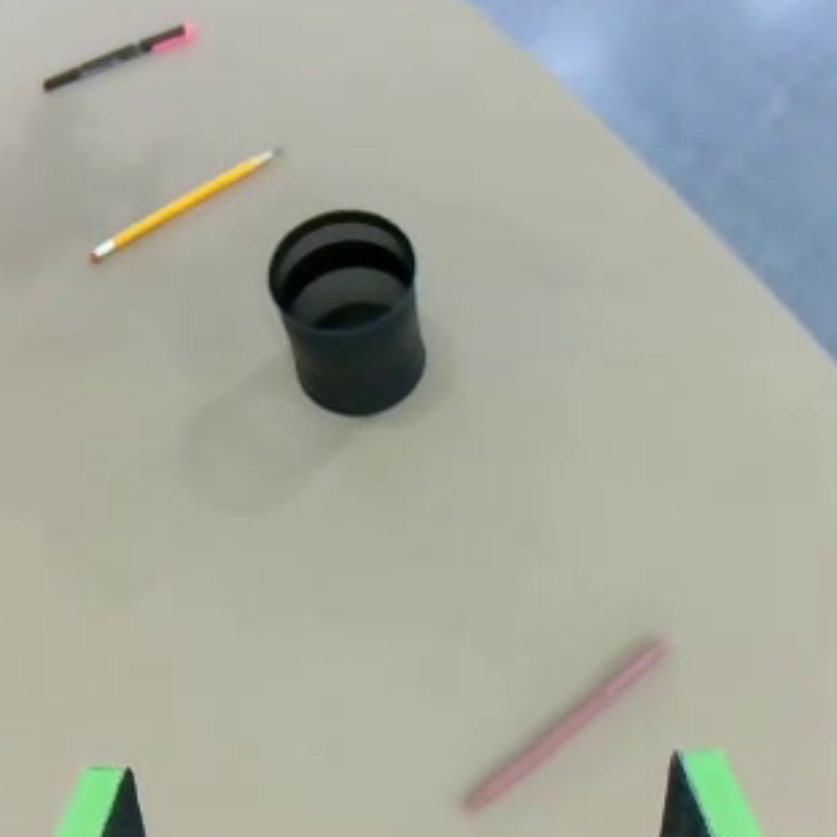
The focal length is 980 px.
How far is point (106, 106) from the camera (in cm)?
72.1
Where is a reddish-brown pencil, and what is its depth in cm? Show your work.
Position in the image: (563, 725)
Edges: (467, 809), (663, 642)
Apparent size = √((663 - 467)² + (809 - 642)²) = 257 px
Actual size ≈ 14.1 cm
Distance = focal length × actual size / apparent size = 980 × 14.1 / 257 = 53.8 cm
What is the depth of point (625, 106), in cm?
187.6
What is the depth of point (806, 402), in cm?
57.3
